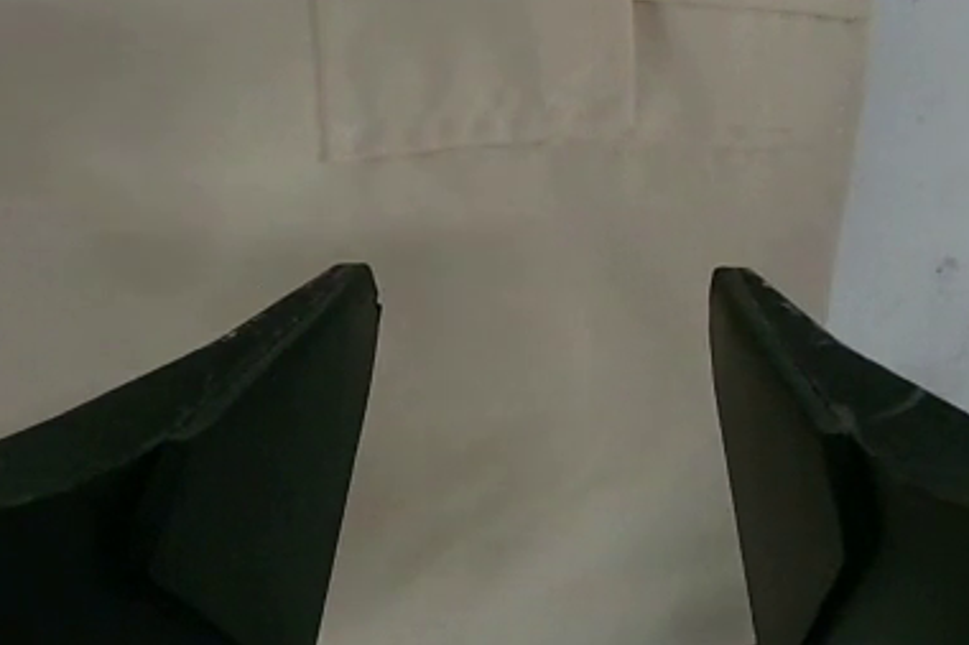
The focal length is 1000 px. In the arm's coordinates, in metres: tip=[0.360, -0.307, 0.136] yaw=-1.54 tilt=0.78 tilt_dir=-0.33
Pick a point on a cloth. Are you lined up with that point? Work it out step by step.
Cloth: at (105, 90)
Going straight down, the gripper lands at: (446, 189)
Gap right in the image ~ -0.070 m
Gap up in the image ~ 0.026 m
Image right, in the arm's axes = (cos(yaw), sin(yaw)) = (cos(-1.54), sin(-1.54)) = (0.031, -1.000)
Image up, in the arm's axes = (-sin(yaw), cos(yaw)) = (1.000, 0.031)
Move = gap right * image right + gap up * image up = -0.070 * (0.031, -1.000) + 0.026 * (1.000, 0.031) = (0.024, 0.071) m
Target = tip + move = (0.360, -0.307) + (0.024, 0.071) = (0.384, -0.236) m
Length of the move = sqrt(0.024**2 + 0.071**2) = 0.075 m
Lined up (within 0.02 m)? 0.075 >= 0.02, so no
